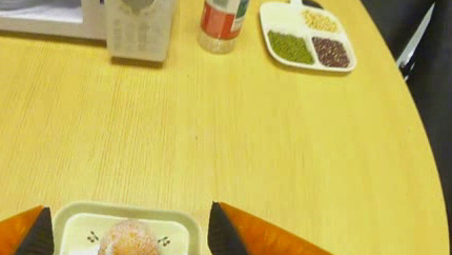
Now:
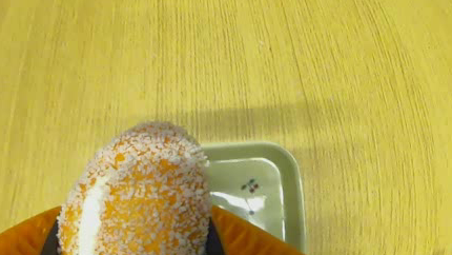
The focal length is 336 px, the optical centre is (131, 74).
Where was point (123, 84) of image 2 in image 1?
[74, 148]
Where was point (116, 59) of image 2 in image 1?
[72, 127]
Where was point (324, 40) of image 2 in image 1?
[241, 134]
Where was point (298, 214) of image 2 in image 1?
out of view
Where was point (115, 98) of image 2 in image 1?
[65, 158]
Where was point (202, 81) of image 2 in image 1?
[135, 155]
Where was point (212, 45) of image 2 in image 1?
[150, 128]
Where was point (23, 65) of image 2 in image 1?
out of view
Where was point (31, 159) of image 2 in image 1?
out of view
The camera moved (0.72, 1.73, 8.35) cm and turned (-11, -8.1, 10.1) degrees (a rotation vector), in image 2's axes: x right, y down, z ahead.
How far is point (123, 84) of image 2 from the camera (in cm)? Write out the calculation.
Same point in image 1: (74, 148)
Lens distortion: too large to triangulate
Depth ≈ 30.2 cm
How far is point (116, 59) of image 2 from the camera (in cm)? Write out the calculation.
Same point in image 1: (72, 127)
Lens distortion: too large to triangulate
Depth ≈ 31.7 cm
